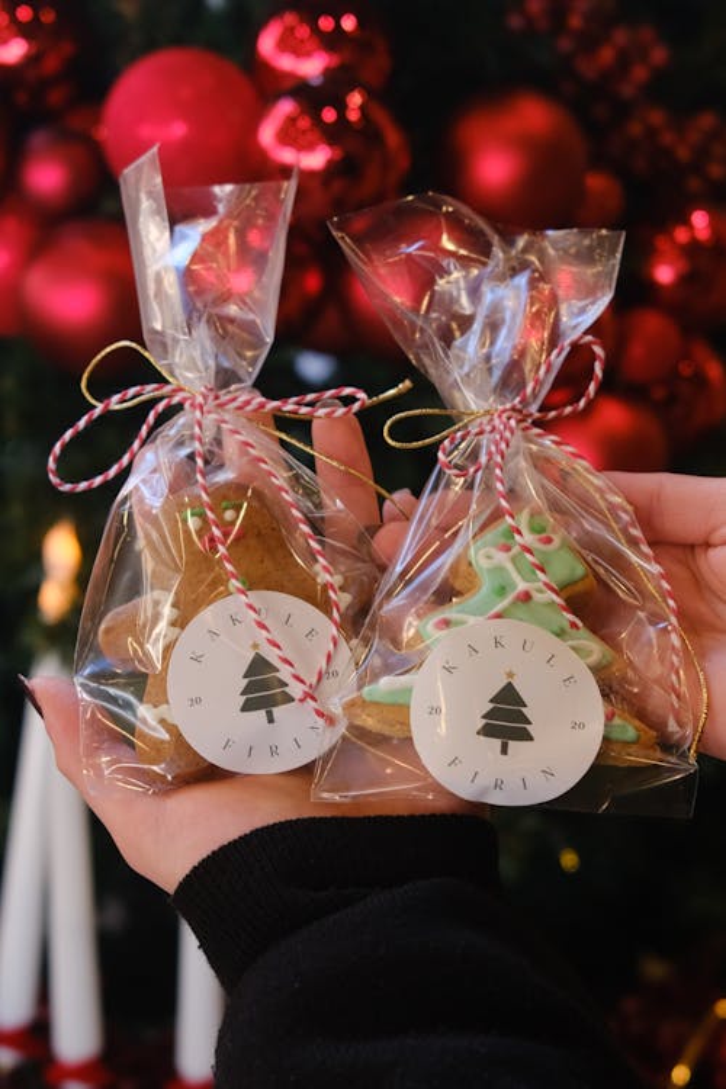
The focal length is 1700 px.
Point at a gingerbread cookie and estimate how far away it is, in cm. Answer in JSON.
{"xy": [508, 598], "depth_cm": 49.7}
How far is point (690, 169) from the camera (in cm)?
65.6
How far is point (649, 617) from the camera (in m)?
0.518
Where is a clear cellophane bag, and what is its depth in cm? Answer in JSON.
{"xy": [214, 517], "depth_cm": 50.7}
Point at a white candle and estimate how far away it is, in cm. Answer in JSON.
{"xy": [71, 931], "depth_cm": 67.6}
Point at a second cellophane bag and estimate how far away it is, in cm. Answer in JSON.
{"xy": [511, 546], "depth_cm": 50.7}
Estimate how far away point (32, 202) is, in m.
0.603
